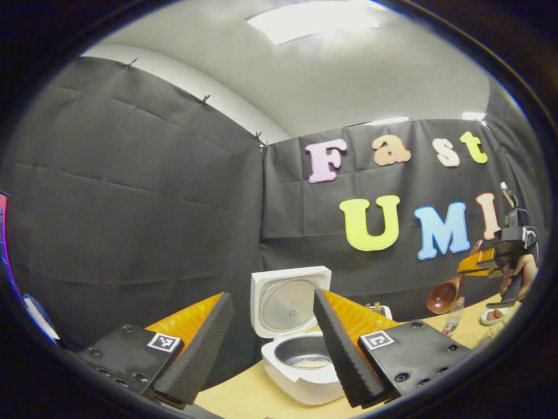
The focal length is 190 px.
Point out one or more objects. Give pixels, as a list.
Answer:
- spoon (443,297)
- white rice cooker (301,378)

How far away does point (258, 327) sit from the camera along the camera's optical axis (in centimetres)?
45.8

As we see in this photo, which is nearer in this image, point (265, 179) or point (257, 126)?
point (265, 179)

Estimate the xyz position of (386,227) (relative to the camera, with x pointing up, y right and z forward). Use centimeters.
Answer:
(-11.4, 60.1, 90.3)

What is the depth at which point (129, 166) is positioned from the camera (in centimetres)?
55.2

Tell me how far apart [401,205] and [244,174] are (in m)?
1.080

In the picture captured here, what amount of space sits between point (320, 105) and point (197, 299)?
3.167 m

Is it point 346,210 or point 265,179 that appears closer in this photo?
point 346,210

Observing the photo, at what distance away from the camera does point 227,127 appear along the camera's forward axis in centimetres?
122.4

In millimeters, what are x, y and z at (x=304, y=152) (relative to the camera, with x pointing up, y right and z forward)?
(509, 201, 1381)

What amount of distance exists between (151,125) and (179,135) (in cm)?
18.8

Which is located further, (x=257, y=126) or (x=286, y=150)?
(x=257, y=126)

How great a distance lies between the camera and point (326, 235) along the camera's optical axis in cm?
106.9

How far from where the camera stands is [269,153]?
61.06 inches

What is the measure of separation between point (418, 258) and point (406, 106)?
2.780m

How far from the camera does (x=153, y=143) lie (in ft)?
2.165

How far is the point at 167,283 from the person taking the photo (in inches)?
25.39

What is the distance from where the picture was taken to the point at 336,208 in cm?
110.4
